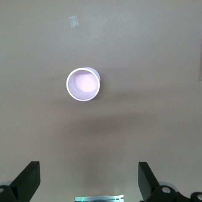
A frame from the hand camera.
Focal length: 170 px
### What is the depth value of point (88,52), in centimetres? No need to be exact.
About 52cm.

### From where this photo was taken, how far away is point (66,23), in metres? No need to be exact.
About 0.50m.

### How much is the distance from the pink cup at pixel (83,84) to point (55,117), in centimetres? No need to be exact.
About 15cm.

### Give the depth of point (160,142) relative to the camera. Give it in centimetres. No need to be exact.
About 58cm.

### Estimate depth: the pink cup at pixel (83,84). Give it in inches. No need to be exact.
About 21in.

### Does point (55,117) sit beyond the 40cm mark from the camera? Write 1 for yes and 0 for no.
1

